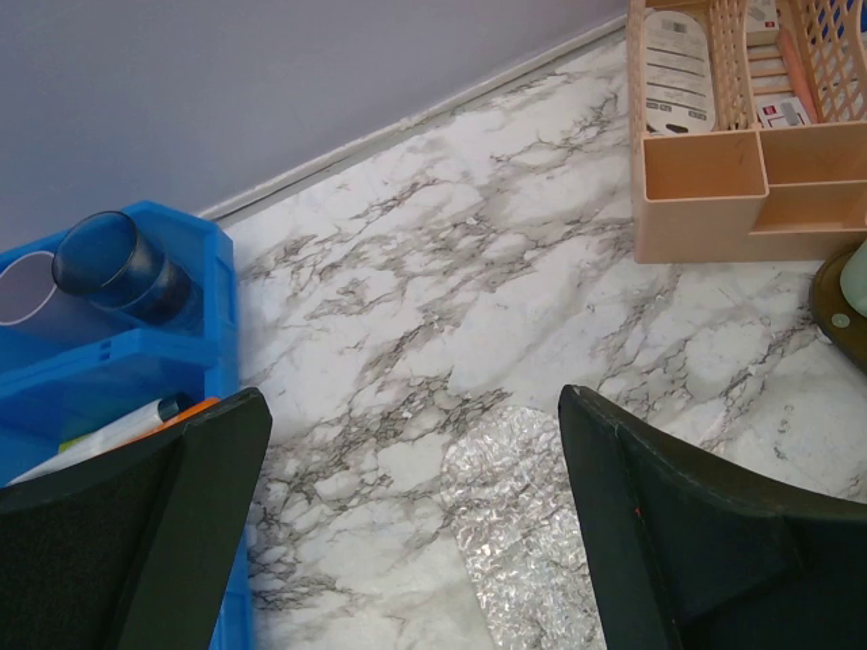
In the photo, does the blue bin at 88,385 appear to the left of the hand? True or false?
true
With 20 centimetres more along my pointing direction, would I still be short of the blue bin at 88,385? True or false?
false
